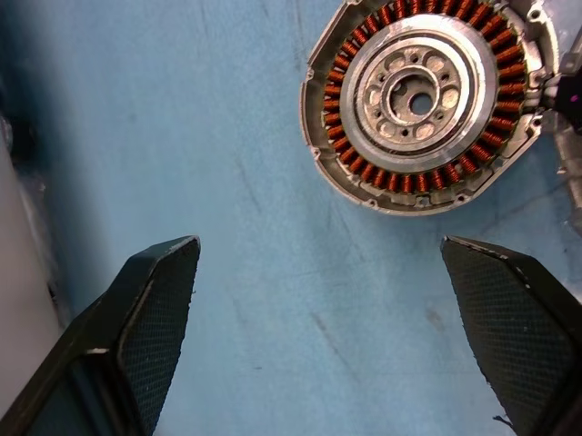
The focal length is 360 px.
Point (150,378) sits 69 millimeters from the camera.
Point (275,250) sits 232 millimeters from the camera.
Point (511,237) sits 156 millimeters from the camera.
Point (525,136) sits 113 millimeters from the camera.
Point (431,205) sits 137 millimeters from the camera.
Point (536,296) sits 68 millimeters from the camera.
Relative to the camera, point (476,74) sits at a depth of 116 millimeters.
